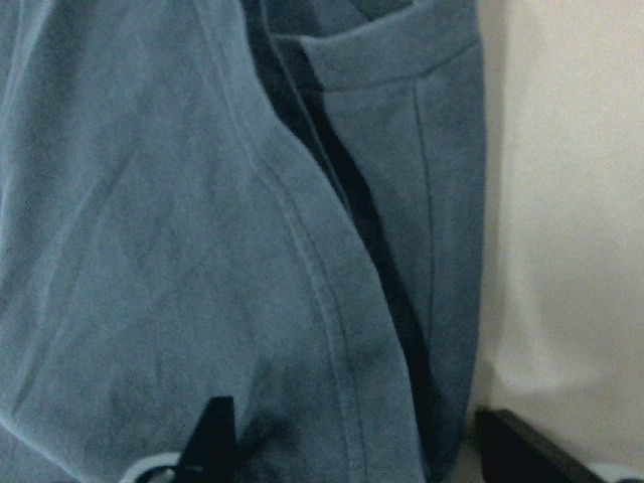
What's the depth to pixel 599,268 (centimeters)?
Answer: Roughly 11.7 cm from the viewpoint.
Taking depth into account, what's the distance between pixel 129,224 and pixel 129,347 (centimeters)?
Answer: approx 4.6 cm
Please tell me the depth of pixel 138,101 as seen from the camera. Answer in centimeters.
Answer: It's 17.6 cm away.
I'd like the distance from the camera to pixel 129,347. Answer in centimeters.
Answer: 17.3 cm, roughly.
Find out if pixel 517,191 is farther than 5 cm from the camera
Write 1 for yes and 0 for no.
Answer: 1
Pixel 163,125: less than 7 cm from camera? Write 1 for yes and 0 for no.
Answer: 0
